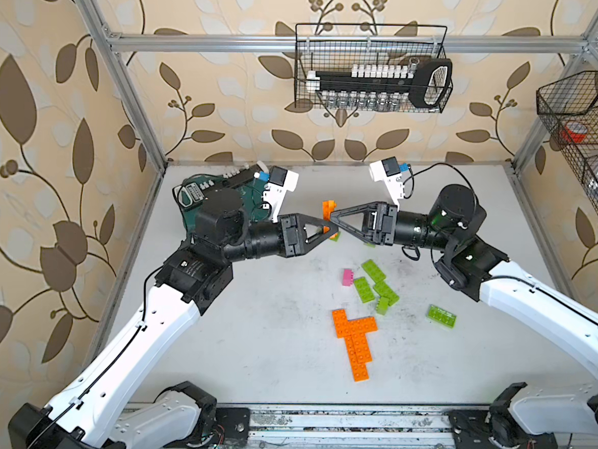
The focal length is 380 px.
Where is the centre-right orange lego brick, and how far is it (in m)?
(362, 351), 0.845 m
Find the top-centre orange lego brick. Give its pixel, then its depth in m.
(357, 326), 0.874 m
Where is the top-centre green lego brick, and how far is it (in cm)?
(370, 267), 99.3 cm
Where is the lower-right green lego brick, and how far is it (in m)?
(443, 317), 0.904 m
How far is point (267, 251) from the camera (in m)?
0.583
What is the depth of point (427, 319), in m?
0.901
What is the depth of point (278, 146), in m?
1.217
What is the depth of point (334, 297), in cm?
94.1
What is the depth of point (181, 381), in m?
0.684
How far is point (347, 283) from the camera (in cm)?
95.8
